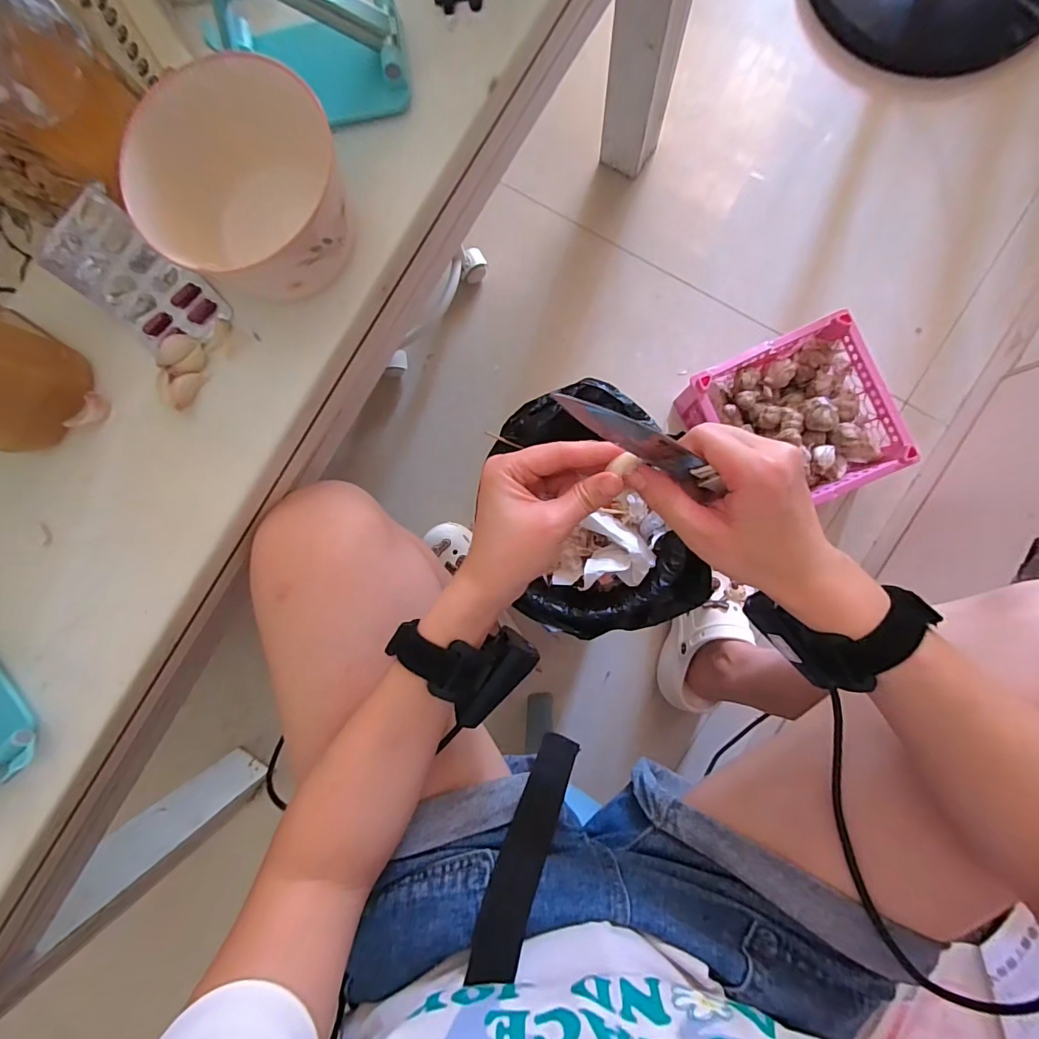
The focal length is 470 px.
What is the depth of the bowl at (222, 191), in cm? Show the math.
Edge pixels: (237, 52), (237, 295)
Physical span ~ 13.5 cm
Apparent span = 295 - 52 = 243 px
Depth = focal length * physical span / apparent span = 470 * 13.5 / 243 = 26.1 cm
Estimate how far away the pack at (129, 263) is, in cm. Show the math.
Edge pixels: (61, 217), (210, 342)
Physical span ~ 11.9 cm
Apparent span = sqrt((210 - 61)**2 + (342 - 217)**2) = 194 px
Depth = focal length * physical span / apparent span = 470 * 11.9 / 194 = 28.8 cm
